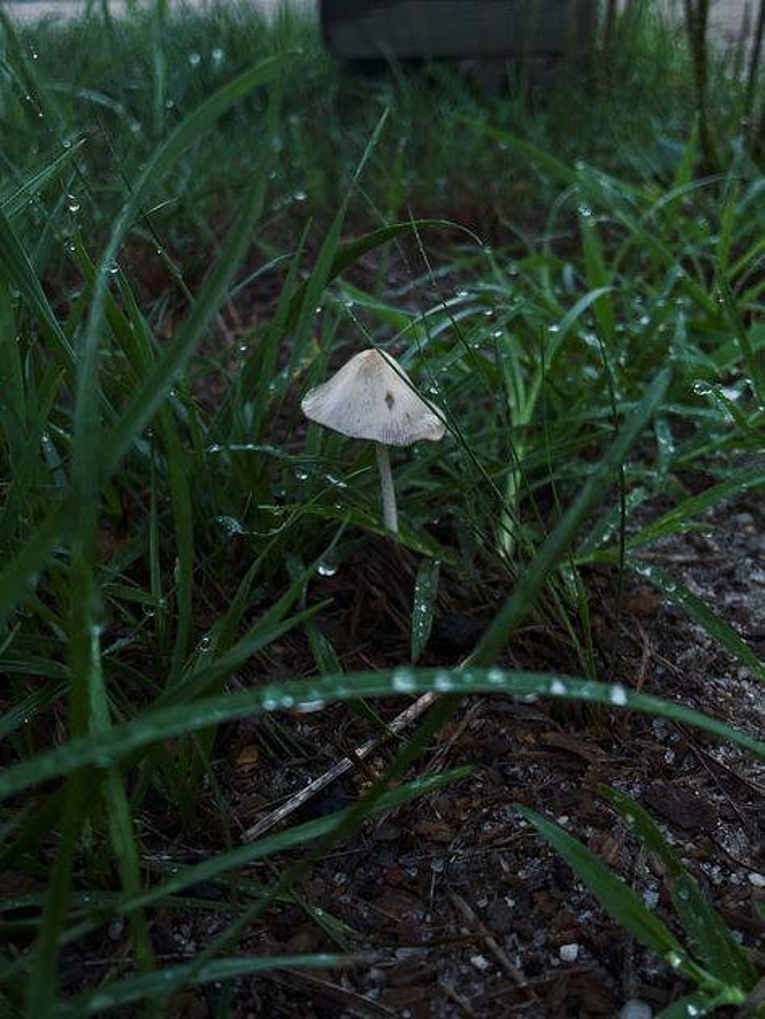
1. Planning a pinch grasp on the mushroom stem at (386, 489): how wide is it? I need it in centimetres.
0.3 centimetres
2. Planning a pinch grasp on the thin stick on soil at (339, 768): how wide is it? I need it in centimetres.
0.3 centimetres
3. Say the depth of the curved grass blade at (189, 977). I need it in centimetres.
30.7 centimetres
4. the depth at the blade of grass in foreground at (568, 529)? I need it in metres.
0.314 metres
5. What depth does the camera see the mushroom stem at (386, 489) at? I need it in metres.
0.430 metres
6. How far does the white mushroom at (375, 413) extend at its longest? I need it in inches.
1.8 inches
